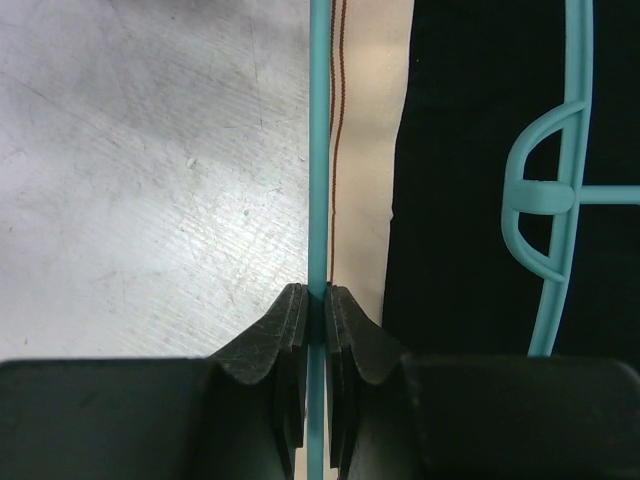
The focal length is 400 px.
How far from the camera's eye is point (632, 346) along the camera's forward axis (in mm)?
175

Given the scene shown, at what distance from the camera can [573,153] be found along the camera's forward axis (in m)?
0.138

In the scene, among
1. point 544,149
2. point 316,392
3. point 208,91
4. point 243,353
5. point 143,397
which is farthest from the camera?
point 208,91

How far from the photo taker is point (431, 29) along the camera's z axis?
173 millimetres

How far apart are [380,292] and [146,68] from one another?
163 millimetres

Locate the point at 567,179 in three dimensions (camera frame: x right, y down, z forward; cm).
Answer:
(9.0, -2.1, 14.0)

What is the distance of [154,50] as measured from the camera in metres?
0.195

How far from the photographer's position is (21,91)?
0.208 metres

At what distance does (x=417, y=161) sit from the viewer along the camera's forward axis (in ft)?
0.595

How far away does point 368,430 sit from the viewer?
0.171ft

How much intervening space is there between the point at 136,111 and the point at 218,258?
86 mm

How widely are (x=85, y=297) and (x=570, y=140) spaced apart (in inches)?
9.62

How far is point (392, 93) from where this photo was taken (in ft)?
0.597

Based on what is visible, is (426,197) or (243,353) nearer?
(243,353)

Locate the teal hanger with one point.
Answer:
(318, 150)

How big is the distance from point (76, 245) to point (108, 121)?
70mm

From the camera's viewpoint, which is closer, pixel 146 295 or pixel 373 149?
pixel 373 149

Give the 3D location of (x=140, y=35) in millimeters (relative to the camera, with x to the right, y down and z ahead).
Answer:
(-89, -102, 195)
